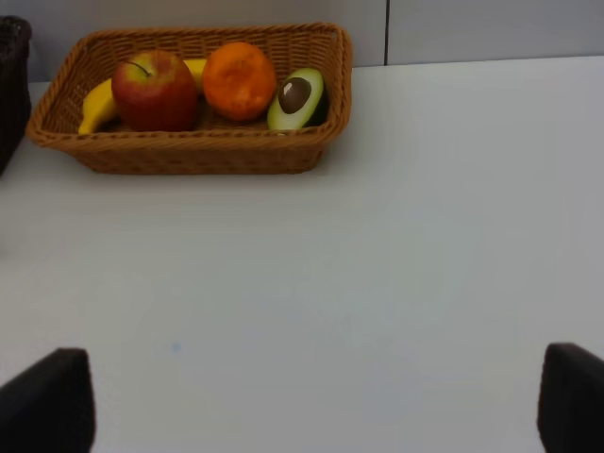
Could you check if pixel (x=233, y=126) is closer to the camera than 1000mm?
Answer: yes
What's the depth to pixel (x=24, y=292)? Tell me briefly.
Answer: The distance between the lens and pixel (x=24, y=292) is 478mm.
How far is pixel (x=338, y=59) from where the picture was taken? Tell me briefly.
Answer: From the lens, pixel (x=338, y=59) is about 564mm away.
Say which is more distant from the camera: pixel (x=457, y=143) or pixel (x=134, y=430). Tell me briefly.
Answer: As for pixel (x=457, y=143) and pixel (x=134, y=430), the farther away is pixel (x=457, y=143).
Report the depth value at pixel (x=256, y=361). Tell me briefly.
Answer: Relative to the camera, pixel (x=256, y=361) sits at a depth of 418mm.
